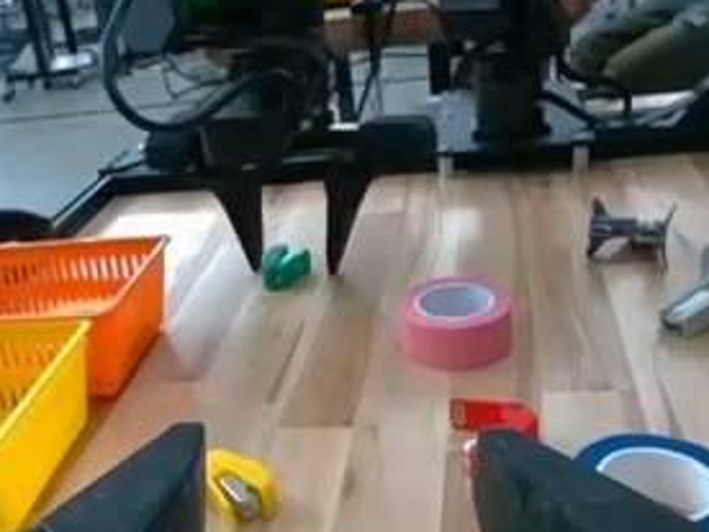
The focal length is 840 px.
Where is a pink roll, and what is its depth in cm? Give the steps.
Position in the image: (458, 312)
Endpoints: (402, 323), (512, 323)
Size in pixels = 512 - 402 = 110 px
True size ≈ 5.8 cm
Distance = focal length * true size / size in pixels = 840 * 5.8 / 110 = 44.3 cm
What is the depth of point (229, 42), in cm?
46.5
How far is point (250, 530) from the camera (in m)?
0.352
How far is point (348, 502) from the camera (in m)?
0.359
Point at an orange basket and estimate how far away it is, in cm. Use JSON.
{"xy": [65, 278], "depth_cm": 54.0}
